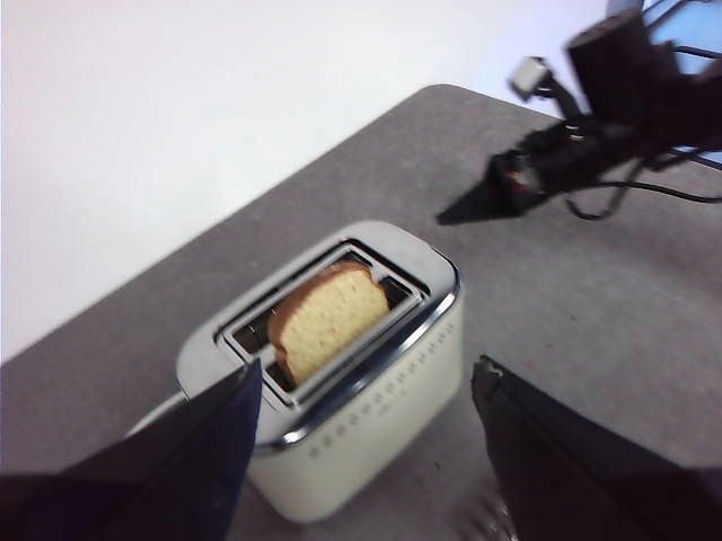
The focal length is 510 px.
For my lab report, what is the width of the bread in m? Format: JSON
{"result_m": 0.063}
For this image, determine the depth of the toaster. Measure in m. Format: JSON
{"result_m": 0.398}
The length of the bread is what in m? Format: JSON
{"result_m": 0.099}
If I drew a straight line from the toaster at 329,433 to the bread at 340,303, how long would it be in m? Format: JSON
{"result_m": 0.101}
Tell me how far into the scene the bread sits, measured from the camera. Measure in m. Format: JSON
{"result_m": 0.415}
